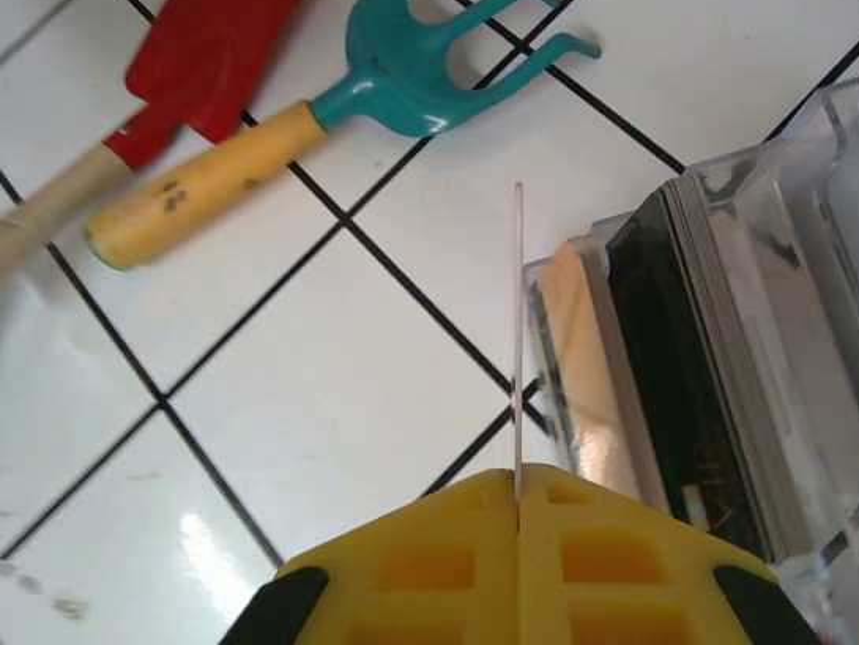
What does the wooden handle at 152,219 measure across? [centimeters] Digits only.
2.2
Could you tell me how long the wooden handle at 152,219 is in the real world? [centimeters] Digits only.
9.9
